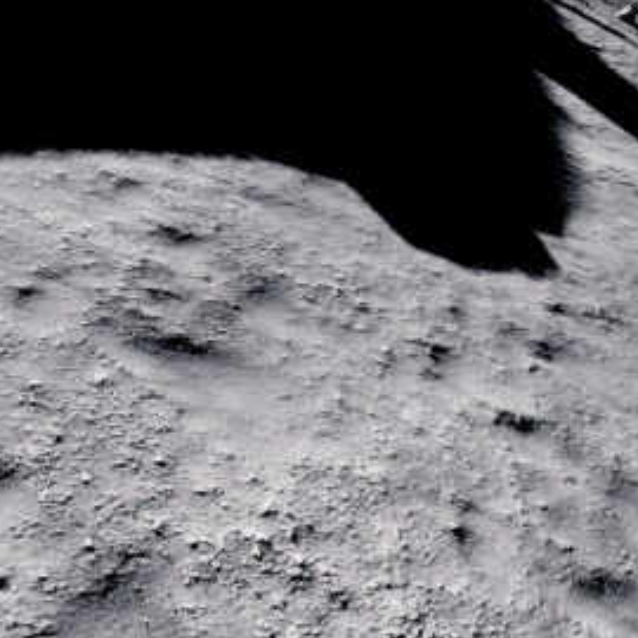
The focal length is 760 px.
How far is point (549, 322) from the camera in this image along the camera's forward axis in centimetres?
1163

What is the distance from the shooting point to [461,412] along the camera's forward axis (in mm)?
8277

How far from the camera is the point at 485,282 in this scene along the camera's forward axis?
11.7 metres

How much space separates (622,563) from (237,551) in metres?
3.91

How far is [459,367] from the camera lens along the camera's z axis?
907 centimetres

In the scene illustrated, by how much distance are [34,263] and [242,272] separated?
2.43 metres

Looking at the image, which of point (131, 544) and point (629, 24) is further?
point (629, 24)

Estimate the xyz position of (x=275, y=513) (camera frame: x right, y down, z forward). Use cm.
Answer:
(-37, 141, 581)

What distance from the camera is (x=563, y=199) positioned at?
18.0 meters

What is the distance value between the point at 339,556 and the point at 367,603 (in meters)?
0.37

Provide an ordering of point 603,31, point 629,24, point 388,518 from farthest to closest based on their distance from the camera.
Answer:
1. point 629,24
2. point 603,31
3. point 388,518

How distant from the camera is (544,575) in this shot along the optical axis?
6.85 metres

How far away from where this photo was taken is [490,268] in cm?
1229

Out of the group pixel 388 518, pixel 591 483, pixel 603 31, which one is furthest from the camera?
pixel 603 31

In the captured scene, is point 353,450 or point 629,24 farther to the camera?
point 629,24

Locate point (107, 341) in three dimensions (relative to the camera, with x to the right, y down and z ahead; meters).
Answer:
(-1.83, 0.19, 6.33)

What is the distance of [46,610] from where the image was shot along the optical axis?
431 cm

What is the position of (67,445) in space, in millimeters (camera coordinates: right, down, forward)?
(-1799, 889, 5277)

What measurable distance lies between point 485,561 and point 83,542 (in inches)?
131

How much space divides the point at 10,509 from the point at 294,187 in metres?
7.34

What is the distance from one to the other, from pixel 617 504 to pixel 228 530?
4.58 meters

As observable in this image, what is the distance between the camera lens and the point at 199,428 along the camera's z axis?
610 centimetres

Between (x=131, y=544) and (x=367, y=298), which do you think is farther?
(x=367, y=298)
